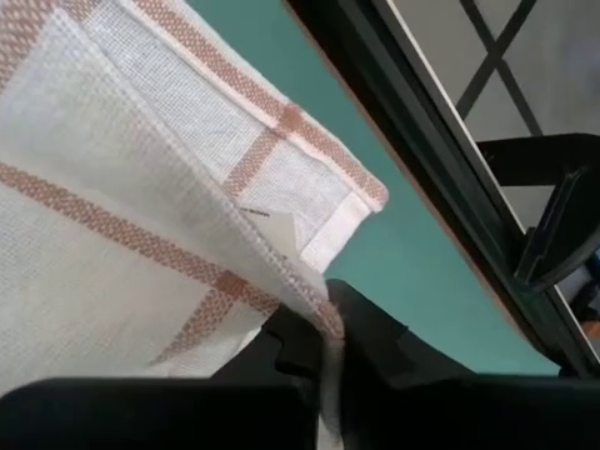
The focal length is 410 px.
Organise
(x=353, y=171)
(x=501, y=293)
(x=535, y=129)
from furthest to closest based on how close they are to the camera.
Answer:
(x=535, y=129) > (x=501, y=293) > (x=353, y=171)

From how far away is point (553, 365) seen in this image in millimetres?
250

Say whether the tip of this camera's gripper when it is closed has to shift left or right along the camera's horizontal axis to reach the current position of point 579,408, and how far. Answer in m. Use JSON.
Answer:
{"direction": "right", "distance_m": 0.018}

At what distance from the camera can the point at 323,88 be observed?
0.509ft

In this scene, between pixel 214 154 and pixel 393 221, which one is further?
pixel 393 221

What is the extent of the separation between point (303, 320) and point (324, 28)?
118mm

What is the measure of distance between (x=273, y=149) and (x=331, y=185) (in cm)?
2.7

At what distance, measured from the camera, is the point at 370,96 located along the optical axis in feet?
0.546

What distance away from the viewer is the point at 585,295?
2444mm

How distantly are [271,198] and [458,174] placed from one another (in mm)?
95

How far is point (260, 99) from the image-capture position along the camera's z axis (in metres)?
0.135

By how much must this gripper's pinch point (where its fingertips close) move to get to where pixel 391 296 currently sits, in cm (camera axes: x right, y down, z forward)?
(3.4, 1.2, 6.9)

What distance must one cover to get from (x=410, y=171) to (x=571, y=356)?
0.548ft

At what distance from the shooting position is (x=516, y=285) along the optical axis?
0.708 feet

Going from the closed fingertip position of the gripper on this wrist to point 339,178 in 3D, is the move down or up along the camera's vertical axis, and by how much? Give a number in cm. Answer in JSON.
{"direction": "up", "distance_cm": 3.7}

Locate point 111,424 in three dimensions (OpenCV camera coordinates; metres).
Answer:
(-0.017, 0.017, 0.035)

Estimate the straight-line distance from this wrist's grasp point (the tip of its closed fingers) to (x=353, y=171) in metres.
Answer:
0.062

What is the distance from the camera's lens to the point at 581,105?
2290 millimetres

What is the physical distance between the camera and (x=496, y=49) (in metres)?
1.823

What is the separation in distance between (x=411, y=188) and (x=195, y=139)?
10.1cm

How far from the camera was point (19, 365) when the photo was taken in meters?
0.103

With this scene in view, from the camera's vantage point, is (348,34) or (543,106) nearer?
(348,34)

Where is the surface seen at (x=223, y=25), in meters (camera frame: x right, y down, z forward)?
(-0.025, -0.066, 0.133)

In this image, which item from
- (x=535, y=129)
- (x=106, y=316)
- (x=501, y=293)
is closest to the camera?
(x=106, y=316)

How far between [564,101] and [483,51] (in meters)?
0.736

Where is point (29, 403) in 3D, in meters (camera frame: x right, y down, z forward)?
(-0.023, 0.015, 0.034)
